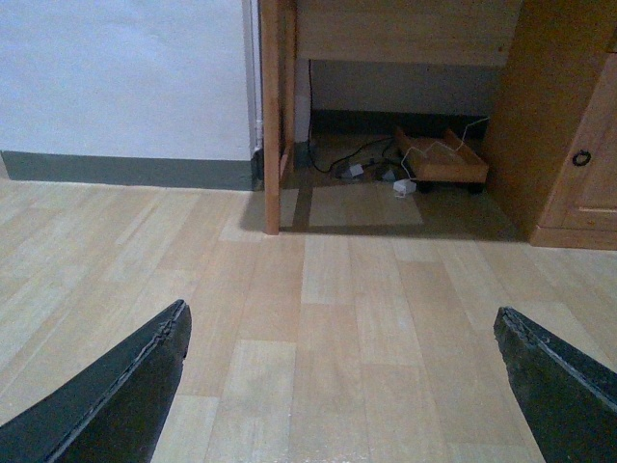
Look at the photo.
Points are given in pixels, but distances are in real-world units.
how far is it pixel (x=616, y=343) to pixel (x=511, y=277)
=> 25.7 centimeters
the depth at pixel (x=616, y=343)?
=> 80.1 centimeters
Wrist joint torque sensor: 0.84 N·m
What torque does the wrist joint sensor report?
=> 0.84 N·m
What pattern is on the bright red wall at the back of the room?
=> The wall at the back isn't bright red; it is a plain whitish colour.
How far from pixel (x=249, y=322) is the pale wood floor at (x=328, y=280)?
=> 23.5 centimeters
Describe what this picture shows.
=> A pale wood-look floor stretches toward a wooden desk with cables and a low wooden stand beneath it, with two dark gripper fingers at the lower corners.
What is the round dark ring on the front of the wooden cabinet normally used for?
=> Pulling the door open
Give me the depth of the pale wood floor at (x=328, y=280).
=> 95.9 centimeters
